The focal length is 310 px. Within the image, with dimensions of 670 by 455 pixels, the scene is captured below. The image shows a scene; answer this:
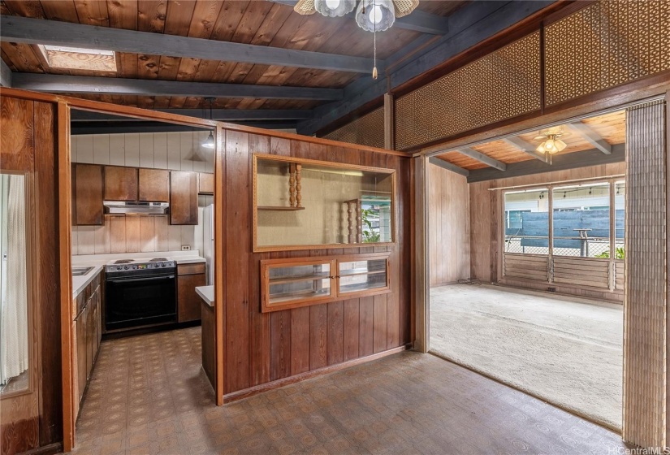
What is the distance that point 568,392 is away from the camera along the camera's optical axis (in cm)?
260

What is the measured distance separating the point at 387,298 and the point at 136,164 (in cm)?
413

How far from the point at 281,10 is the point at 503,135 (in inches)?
81.4

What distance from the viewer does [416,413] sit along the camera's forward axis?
2.30 metres

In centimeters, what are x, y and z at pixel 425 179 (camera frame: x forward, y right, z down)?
(347, 99, -53)

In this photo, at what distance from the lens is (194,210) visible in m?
4.85

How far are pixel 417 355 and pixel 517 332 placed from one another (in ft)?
5.62

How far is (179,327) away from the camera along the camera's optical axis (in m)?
4.38

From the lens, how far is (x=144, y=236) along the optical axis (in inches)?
188

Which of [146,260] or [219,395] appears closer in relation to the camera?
[219,395]

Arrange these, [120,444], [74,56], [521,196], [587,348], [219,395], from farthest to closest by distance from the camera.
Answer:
[521,196]
[587,348]
[74,56]
[219,395]
[120,444]

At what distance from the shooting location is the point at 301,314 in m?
2.86

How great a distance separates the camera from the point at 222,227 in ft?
8.12

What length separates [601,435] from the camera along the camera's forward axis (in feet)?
6.75

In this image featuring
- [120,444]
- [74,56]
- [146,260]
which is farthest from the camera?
[146,260]

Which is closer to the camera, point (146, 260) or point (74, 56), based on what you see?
point (74, 56)

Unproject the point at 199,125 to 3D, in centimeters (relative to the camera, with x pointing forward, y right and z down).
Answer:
(245, -105, -79)

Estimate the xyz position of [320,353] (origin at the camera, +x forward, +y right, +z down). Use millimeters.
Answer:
(2943, -137, 1182)

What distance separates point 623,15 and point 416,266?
2.52m

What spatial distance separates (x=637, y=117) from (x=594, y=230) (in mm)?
5399

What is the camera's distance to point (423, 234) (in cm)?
348

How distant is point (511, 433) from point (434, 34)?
3236 mm

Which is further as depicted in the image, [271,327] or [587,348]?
[587,348]
